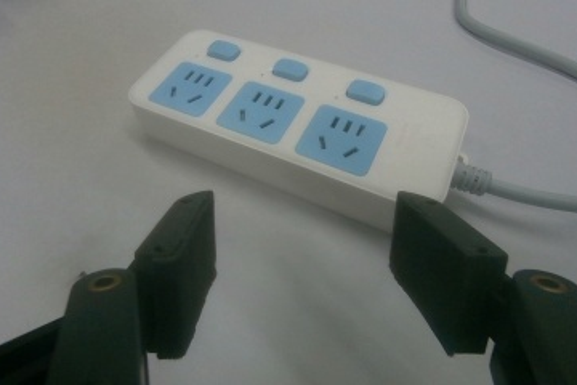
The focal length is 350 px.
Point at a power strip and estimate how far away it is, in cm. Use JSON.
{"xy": [345, 137], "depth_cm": 16.1}
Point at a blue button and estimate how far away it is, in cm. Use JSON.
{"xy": [289, 69], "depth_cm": 18.5}
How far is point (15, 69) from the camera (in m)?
0.244
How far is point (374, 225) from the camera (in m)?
0.167
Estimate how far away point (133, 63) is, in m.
0.243
